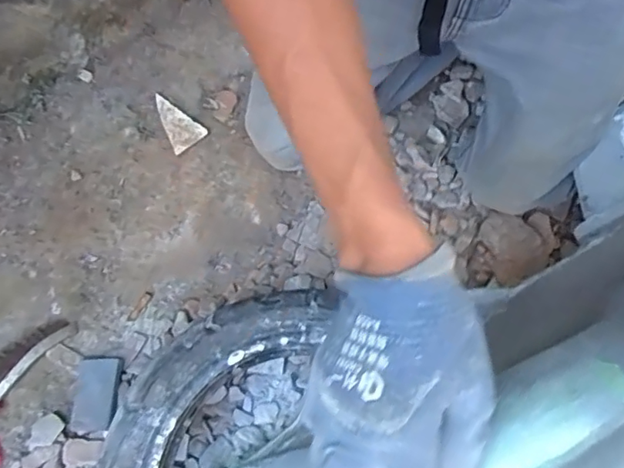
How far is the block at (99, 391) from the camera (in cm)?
73.7
